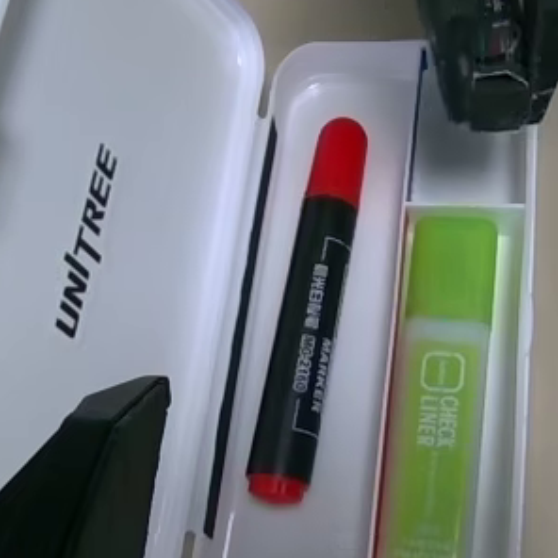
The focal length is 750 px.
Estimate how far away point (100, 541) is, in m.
0.091
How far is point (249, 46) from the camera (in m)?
0.245
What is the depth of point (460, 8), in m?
0.182
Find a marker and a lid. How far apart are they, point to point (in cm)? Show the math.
Marker: pixel (285, 430), depth ~ 20.8 cm
Lid: pixel (76, 274), depth ~ 19.0 cm
Offset across the image ~ 6.7 cm
Depth offset = 20.8 - 19.0 = 1.8 cm
Total distance = sqrt(offset across the image**2 + depth offset**2) = sqrt(6.7**2 + 1.8**2) = 6.9 cm
